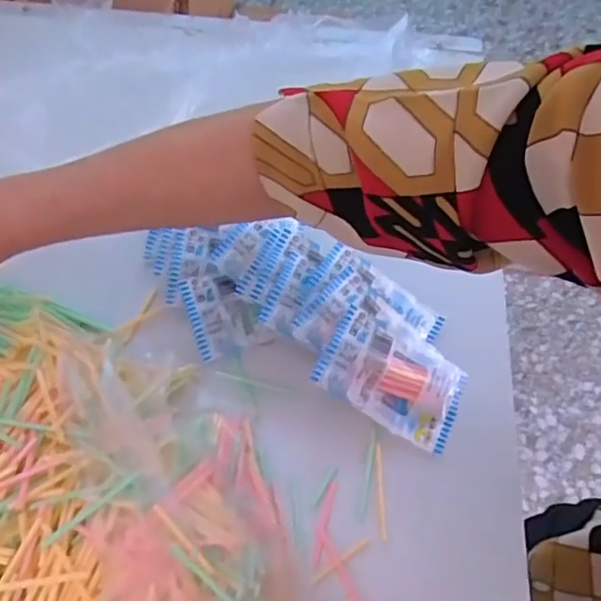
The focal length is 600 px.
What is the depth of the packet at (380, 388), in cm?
42.9
